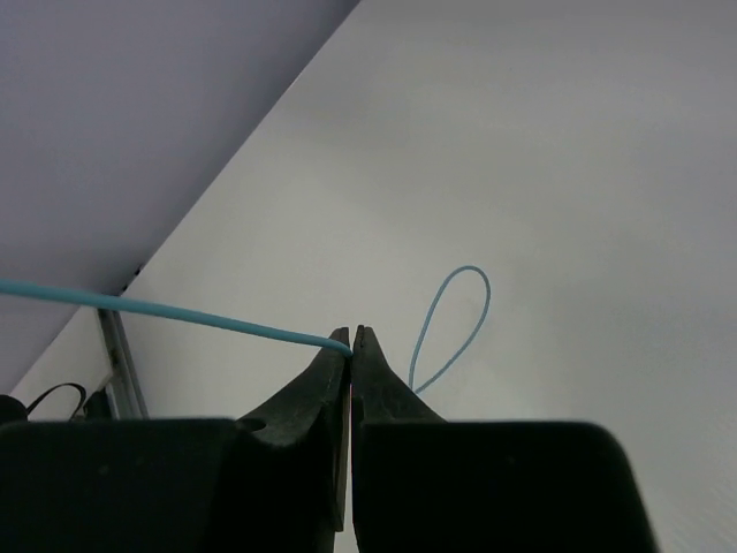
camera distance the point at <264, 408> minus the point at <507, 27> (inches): -12.4
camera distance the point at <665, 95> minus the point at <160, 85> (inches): -11.0
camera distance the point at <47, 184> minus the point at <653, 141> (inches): 11.0
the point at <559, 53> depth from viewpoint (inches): 13.9
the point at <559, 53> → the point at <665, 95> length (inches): 3.8
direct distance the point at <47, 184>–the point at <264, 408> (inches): 24.6
